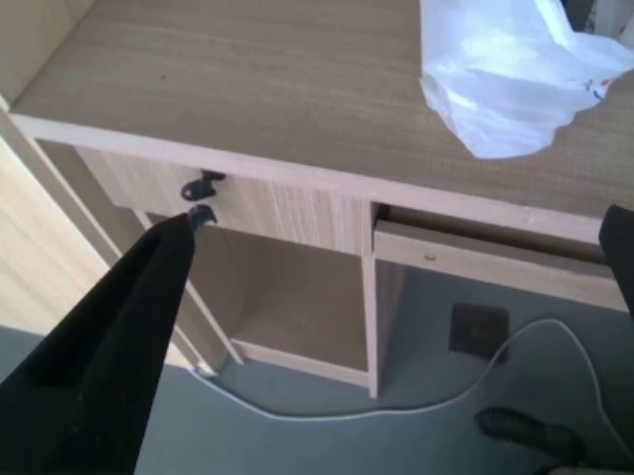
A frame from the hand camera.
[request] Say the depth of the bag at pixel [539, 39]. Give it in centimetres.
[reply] 30.9
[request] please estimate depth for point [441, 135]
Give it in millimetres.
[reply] 416
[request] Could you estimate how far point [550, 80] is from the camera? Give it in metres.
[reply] 0.330
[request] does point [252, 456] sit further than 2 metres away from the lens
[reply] No
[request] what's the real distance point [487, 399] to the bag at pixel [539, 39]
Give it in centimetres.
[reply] 81.4
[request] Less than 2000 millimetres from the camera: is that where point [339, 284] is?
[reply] Yes
